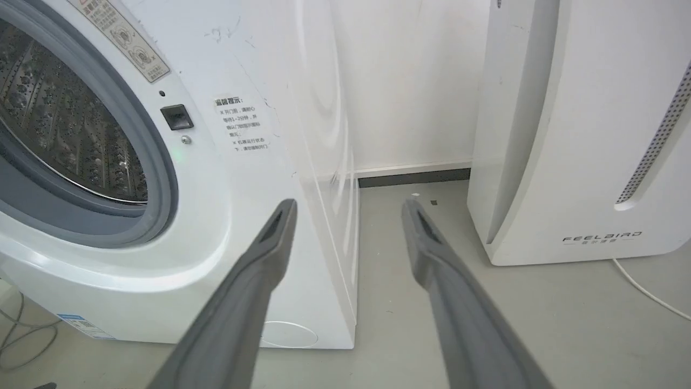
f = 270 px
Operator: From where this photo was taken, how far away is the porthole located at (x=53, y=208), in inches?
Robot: approximately 15.1 inches
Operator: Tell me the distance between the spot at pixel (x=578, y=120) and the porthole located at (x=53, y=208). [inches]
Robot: approximately 30.2 inches
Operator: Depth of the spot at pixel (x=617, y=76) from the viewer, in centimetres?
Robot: approximately 30.7 centimetres
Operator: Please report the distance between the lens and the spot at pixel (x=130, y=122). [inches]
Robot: approximately 9.6 inches
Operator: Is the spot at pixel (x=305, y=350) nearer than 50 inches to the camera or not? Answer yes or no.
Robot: yes
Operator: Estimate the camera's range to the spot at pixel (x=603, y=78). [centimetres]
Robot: approximately 31.1 centimetres
